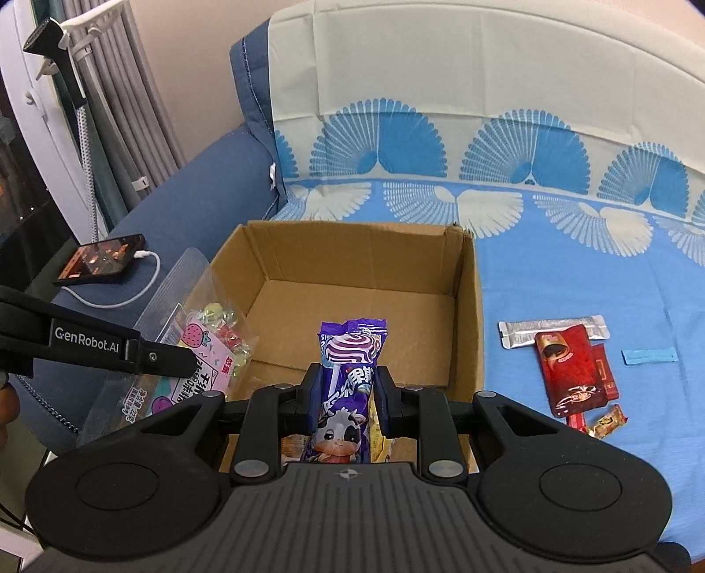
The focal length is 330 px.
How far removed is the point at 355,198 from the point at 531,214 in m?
0.337

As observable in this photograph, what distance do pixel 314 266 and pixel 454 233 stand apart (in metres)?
0.182

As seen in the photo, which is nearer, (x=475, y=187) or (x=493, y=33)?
(x=493, y=33)

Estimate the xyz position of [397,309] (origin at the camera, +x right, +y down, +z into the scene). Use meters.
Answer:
(0.057, 0.018, 0.398)

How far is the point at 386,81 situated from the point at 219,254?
0.422m

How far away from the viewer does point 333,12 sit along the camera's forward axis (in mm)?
437

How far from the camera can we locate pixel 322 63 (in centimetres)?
49.9

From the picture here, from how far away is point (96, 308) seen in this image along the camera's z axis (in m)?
0.298

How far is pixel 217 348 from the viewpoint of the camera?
215 millimetres

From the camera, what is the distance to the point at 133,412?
151 mm

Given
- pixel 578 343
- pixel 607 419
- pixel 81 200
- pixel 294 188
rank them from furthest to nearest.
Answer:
pixel 81 200
pixel 294 188
pixel 578 343
pixel 607 419

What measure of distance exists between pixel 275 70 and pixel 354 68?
0.153 m

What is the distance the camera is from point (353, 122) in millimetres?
560

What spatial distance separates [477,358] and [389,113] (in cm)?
48.8

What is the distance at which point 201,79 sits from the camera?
0.720m

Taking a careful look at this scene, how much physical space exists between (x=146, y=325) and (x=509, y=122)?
2.007 feet

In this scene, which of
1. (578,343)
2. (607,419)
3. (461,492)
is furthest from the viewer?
(578,343)

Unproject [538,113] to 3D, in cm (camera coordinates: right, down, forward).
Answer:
(33.9, -32.7, 45.7)

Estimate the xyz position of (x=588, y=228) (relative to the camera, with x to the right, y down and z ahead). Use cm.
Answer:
(42.9, -11.9, 47.0)

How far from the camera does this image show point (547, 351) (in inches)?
13.29

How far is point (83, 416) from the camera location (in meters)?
0.241

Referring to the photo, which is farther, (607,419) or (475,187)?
(475,187)
